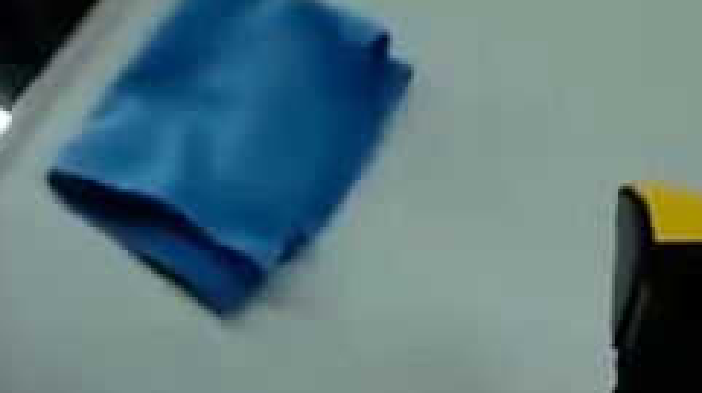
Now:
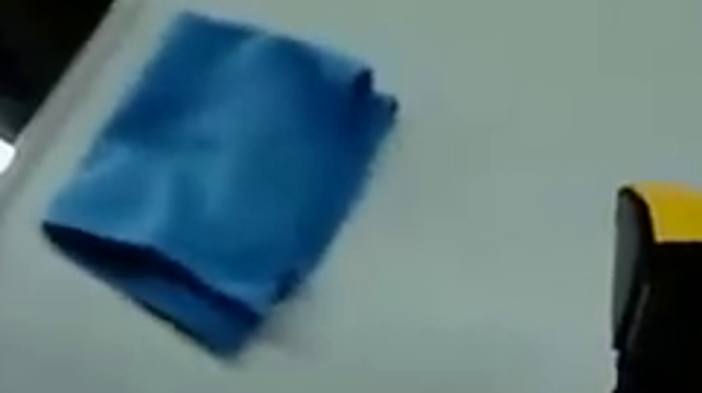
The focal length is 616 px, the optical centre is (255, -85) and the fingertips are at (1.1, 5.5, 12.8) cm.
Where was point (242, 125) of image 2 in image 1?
[258, 82]
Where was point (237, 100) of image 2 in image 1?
[254, 56]
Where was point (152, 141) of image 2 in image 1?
[165, 94]
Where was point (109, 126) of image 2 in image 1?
[121, 78]
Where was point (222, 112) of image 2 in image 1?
[239, 67]
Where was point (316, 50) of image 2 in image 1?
[335, 12]
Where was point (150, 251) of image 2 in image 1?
[156, 203]
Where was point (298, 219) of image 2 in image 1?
[312, 179]
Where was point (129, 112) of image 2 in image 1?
[143, 64]
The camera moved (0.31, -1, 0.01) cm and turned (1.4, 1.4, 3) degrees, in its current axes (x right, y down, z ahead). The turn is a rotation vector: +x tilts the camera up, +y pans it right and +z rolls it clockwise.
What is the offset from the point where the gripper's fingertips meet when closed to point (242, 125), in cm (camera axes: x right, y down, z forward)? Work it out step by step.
Same point in image 1: (258, 82)
Lens distortion: too large to triangulate
Estimated depth: about 20.3 cm
Right of the camera: about -0.5 cm
Down from the camera: about 7.2 cm
Offset = (right, down, depth) - fingertips = (-0.5, 7.2, 20.3) - (1.1, 5.5, 12.8) = (-1.6, 1.7, 7.5) cm
Between the fingers? no
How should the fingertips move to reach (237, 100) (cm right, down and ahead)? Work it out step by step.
Same point in image 1: (254, 56)
Lens distortion: too large to triangulate
Estimated depth: about 21.1 cm
Right of the camera: about -0.7 cm
Down from the camera: about 6.6 cm
Offset = (right, down, depth) - fingertips = (-0.7, 6.6, 21.1) - (1.1, 5.5, 12.8) = (-1.8, 1.1, 8.3) cm
Between the fingers? no
